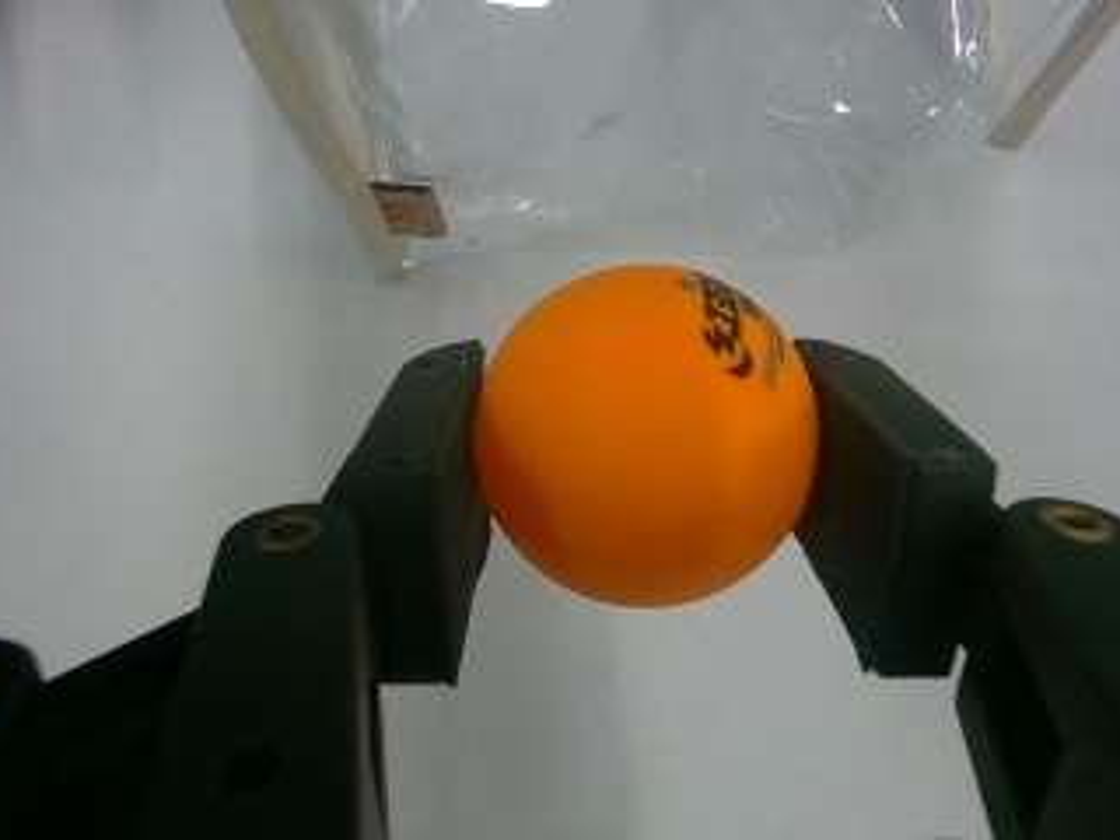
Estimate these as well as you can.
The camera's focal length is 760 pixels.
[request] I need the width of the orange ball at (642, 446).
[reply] about 41 millimeters
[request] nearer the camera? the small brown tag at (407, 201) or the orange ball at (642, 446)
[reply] the orange ball
